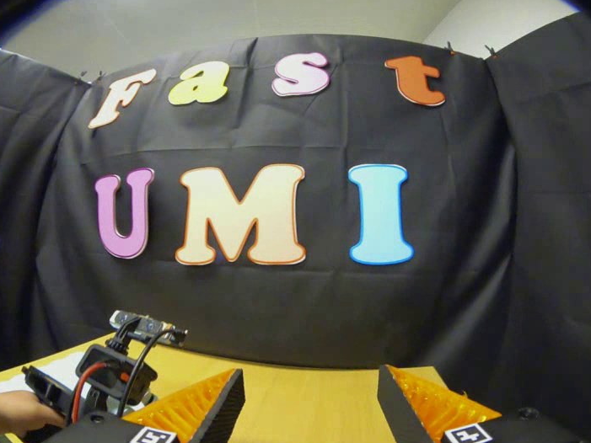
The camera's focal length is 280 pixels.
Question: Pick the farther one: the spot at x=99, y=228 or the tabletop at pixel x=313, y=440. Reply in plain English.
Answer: It would be the spot at x=99, y=228.

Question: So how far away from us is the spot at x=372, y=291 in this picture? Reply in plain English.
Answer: Somewhere near 0.667m.

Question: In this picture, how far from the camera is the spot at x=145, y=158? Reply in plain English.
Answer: It's about 0.773m away.

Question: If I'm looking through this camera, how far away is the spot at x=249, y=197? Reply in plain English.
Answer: 0.740m from the camera.

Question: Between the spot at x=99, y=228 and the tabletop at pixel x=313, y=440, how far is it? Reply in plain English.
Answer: Roughly 0.915m in a straight line.

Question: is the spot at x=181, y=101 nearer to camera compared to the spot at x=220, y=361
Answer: no

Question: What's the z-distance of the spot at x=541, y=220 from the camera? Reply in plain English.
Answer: Roughly 0.526m from the viewpoint.

